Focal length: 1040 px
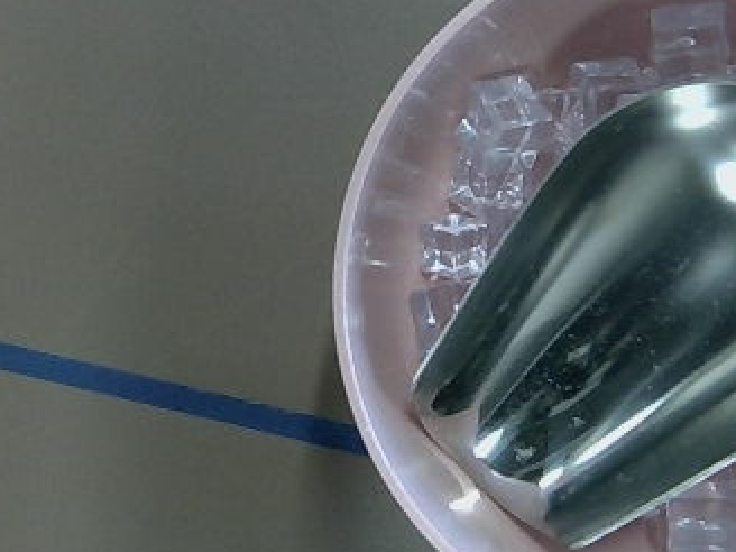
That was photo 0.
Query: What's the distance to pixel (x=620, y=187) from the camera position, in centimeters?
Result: 28.4 centimetres
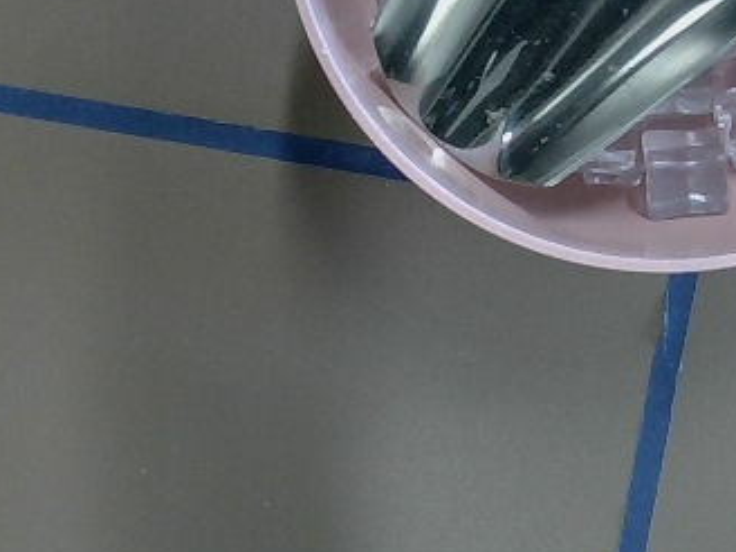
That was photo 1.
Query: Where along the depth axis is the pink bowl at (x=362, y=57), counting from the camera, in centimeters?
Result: 29.5 centimetres
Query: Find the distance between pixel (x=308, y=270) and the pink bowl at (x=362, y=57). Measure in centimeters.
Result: 10.1 centimetres
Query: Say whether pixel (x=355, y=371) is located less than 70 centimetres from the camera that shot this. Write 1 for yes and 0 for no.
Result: 1
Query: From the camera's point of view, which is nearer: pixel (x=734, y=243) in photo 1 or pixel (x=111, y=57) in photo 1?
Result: pixel (x=734, y=243) in photo 1
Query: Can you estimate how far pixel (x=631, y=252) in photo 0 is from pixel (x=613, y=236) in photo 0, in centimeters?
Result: 0.7 centimetres
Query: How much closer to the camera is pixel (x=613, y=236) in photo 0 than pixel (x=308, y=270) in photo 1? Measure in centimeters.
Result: 8.5 centimetres
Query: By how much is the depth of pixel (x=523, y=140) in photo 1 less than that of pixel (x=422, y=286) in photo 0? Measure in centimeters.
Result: 4.6 centimetres
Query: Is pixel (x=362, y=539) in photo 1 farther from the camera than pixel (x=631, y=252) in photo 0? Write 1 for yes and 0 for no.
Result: 1
